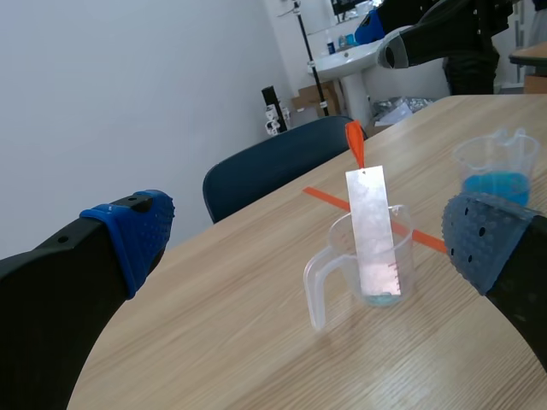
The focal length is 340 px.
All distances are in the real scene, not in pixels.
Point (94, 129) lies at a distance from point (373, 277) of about 1277 millimeters.
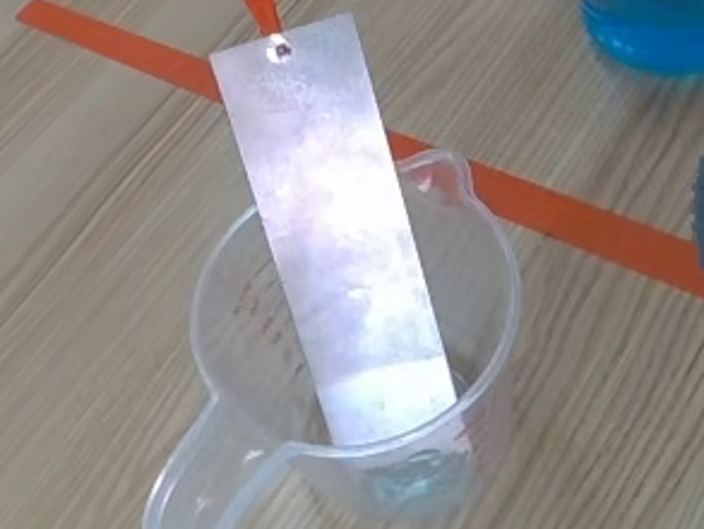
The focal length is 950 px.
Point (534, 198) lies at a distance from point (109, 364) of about 180 millimeters.
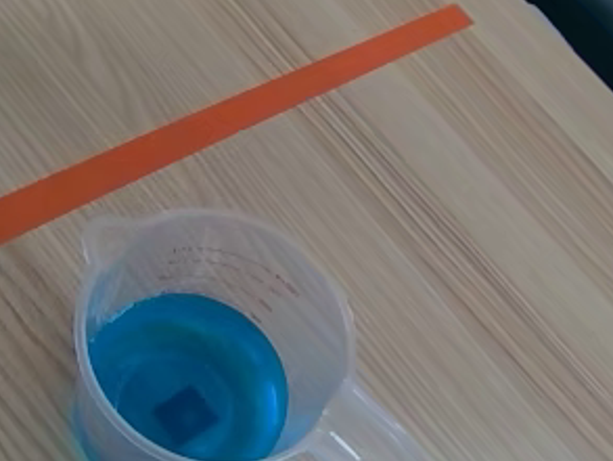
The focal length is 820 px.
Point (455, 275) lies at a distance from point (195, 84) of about 170 millimeters.
